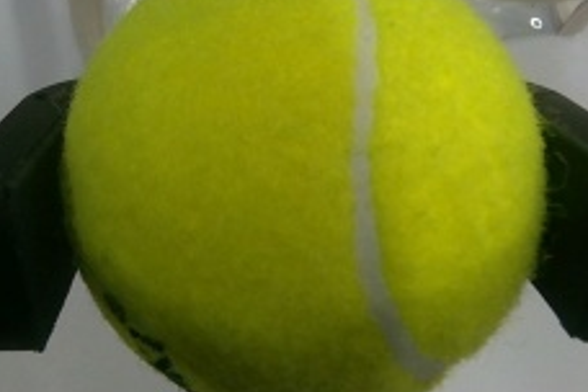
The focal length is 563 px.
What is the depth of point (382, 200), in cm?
6.1
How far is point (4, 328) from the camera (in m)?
0.078
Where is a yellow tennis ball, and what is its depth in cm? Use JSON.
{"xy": [307, 179], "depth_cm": 6.2}
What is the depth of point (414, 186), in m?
0.062
